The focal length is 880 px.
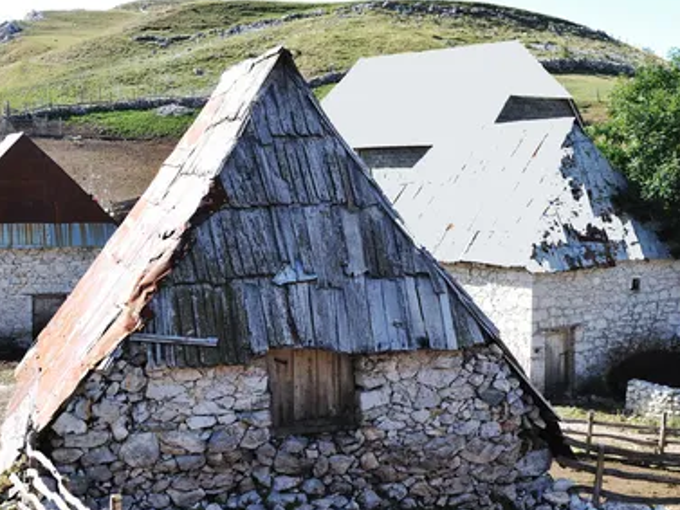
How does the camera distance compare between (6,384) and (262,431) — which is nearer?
(262,431)

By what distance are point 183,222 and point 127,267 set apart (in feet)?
4.40

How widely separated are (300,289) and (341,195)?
1.34 metres

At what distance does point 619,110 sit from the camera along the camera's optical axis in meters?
24.2

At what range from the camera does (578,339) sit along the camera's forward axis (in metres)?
20.0

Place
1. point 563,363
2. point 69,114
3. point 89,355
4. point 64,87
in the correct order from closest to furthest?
point 89,355
point 563,363
point 69,114
point 64,87

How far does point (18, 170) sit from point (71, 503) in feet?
59.3

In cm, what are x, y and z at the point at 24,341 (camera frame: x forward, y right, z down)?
(2574, -902, 248)

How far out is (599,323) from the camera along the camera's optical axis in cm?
2026

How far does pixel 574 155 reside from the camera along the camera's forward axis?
21297 millimetres

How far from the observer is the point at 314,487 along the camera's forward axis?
10405 mm

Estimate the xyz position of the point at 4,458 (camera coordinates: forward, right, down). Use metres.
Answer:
(10.49, -3.90, 2.38)

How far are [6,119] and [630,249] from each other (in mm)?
37602

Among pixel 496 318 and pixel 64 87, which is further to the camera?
pixel 64 87

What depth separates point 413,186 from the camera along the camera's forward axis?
2459 centimetres

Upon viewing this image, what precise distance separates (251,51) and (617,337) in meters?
60.7

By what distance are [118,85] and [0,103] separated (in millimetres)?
10078

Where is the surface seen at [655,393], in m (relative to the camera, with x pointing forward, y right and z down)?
(18.45, 6.74, 2.97)

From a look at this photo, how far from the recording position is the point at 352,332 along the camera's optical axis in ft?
33.9

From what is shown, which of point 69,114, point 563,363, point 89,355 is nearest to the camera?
point 89,355

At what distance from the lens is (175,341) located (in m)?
9.83

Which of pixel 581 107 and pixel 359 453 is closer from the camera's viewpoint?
pixel 359 453

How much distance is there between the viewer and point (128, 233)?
12.6 meters
